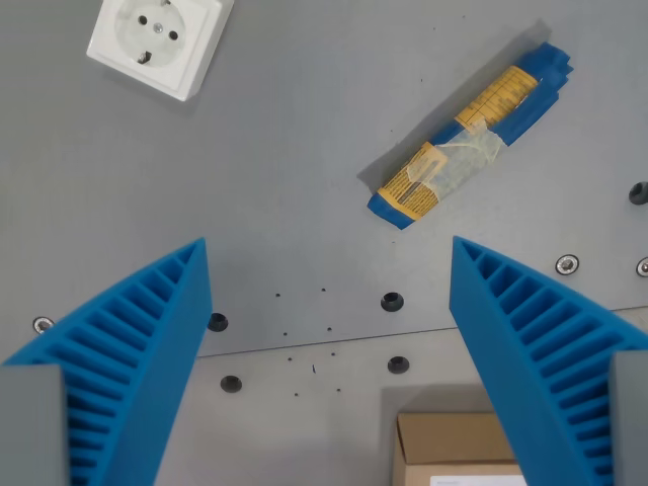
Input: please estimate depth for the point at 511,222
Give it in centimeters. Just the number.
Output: 45.6
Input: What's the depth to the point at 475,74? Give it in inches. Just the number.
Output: 16.1
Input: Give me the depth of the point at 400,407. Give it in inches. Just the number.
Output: 21.0
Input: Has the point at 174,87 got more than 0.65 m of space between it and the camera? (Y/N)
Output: N
